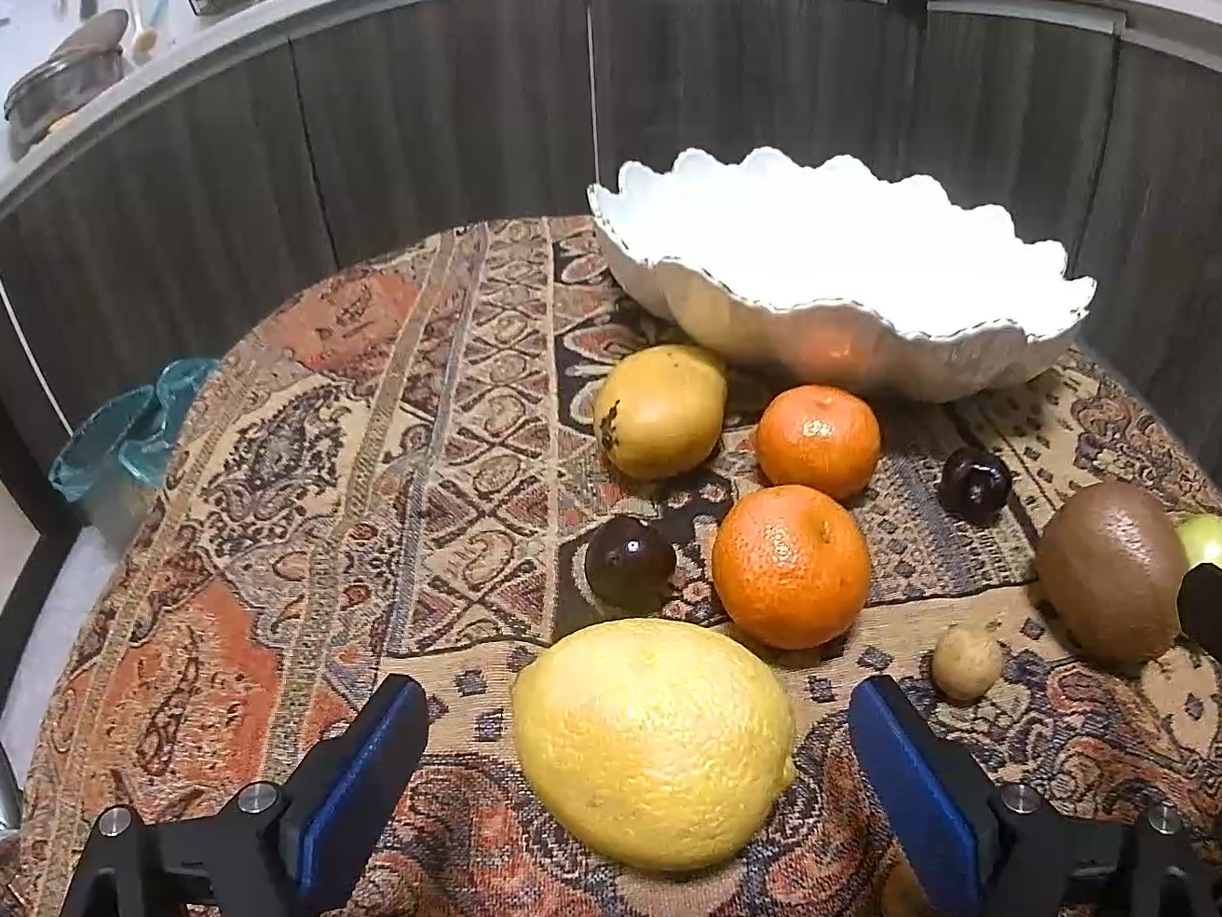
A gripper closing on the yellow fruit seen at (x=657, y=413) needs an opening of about 1.9 in.
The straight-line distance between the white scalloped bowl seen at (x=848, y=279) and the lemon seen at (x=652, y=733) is 12.9 in.
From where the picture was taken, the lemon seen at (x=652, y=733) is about 3.9 in away.
